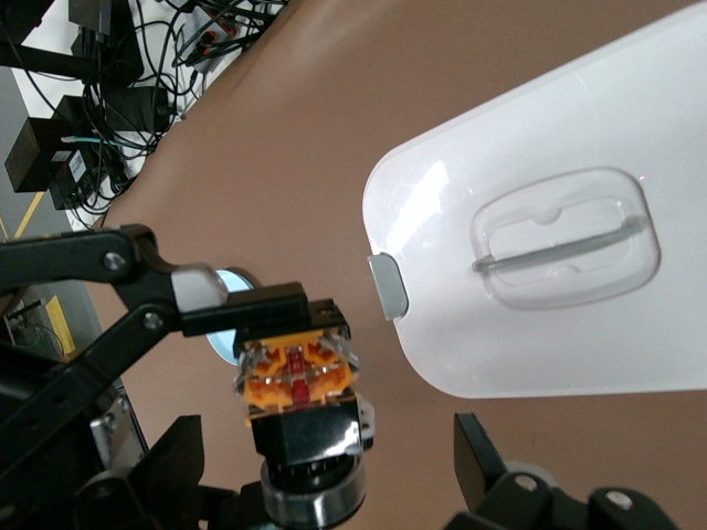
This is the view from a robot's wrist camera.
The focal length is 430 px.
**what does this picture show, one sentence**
A close view of black robot hardware over a brown surface, with a shiny white lidded object nearby and messy wiring in the background.

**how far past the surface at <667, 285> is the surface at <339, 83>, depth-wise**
29.8 centimeters

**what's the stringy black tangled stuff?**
Cables

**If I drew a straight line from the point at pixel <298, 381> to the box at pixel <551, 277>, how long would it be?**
23.4 centimeters

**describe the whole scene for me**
A black robotic arm or gripper with an orange and clear part reaches over a plain brown surface. A glossy white lid or container with a recessed handle is on the right. Black boxes and a tangle of dark cables are in the upper left.

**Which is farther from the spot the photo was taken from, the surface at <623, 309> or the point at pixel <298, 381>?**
the surface at <623, 309>

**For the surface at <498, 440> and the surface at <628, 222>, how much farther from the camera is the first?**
25.4 centimeters

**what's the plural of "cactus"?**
Cacti or cactuses

